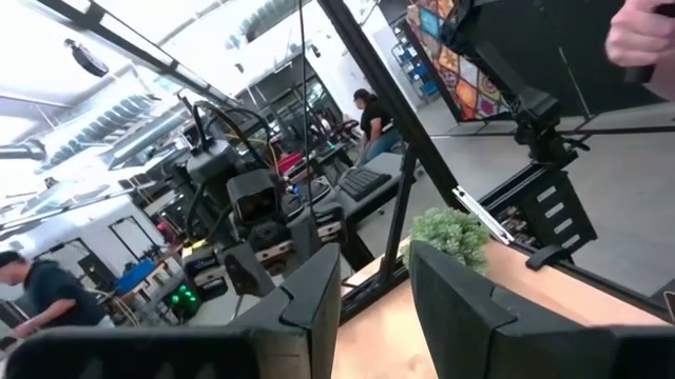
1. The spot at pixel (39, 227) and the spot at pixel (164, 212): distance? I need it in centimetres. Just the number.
144.8
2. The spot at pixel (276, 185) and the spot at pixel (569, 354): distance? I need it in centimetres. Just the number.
34.9
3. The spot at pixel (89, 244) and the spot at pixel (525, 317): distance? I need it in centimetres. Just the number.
562.2
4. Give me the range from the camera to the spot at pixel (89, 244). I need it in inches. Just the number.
177.3
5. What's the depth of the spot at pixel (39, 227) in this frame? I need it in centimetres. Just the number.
435.3
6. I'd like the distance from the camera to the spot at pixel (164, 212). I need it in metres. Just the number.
5.074
